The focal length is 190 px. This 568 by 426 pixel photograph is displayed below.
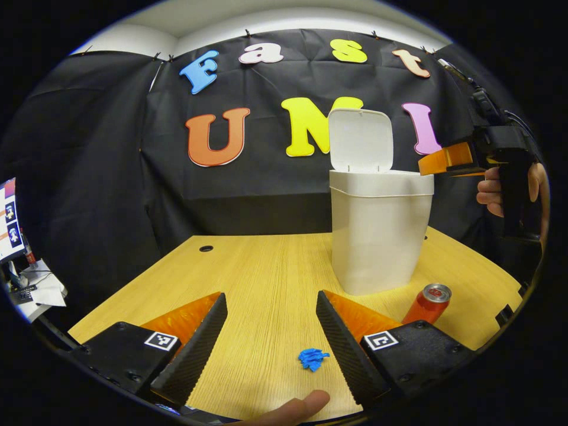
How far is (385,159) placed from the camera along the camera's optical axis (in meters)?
0.530

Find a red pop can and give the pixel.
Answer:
[428,303]

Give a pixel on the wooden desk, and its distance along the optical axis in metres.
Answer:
(266, 272), 0.475 metres

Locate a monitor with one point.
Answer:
(3, 219)

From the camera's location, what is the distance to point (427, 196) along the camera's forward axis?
28.2cm

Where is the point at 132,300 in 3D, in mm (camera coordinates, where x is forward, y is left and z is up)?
(298, 363, -237)

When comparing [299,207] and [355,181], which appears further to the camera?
[299,207]

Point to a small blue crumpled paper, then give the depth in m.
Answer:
[313,358], 0.191 m

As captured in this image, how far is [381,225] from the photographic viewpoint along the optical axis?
0.982ft

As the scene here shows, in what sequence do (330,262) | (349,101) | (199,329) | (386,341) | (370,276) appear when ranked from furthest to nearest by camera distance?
(349,101) > (330,262) > (370,276) > (199,329) > (386,341)

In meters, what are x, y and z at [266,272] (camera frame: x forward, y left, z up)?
(0.475, 0.045, -0.178)

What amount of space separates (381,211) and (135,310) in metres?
0.551

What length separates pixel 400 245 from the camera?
0.312m

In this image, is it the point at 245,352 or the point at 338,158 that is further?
the point at 338,158

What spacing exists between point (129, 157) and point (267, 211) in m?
0.825

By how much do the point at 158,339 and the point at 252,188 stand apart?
0.770 metres

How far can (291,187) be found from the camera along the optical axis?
78.4 centimetres

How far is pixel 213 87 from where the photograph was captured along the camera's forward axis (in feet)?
2.364

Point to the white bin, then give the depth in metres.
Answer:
[378,236], 0.308 metres

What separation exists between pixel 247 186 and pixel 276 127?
0.320 m

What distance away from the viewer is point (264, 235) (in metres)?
0.758

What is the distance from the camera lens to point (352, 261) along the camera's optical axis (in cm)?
33.2
